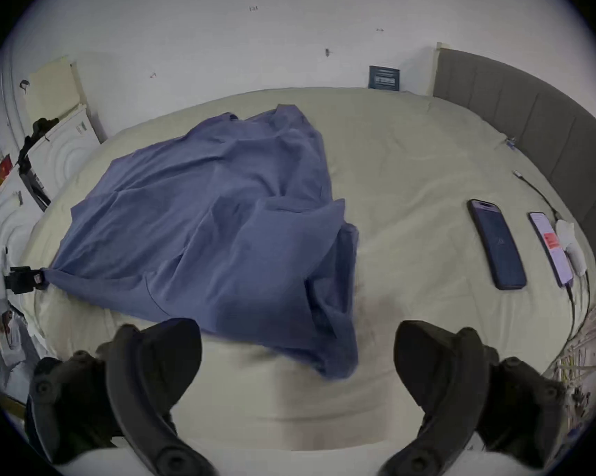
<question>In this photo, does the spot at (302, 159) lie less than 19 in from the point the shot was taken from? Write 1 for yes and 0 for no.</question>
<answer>1</answer>
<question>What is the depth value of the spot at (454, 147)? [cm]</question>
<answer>About 31.6 cm.</answer>
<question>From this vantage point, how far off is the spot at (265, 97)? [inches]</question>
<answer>About 25.9 in.</answer>
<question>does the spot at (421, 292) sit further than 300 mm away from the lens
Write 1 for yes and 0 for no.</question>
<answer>0</answer>
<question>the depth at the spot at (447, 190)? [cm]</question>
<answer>About 24.7 cm.</answer>
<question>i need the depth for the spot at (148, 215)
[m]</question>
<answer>About 0.252 m.</answer>
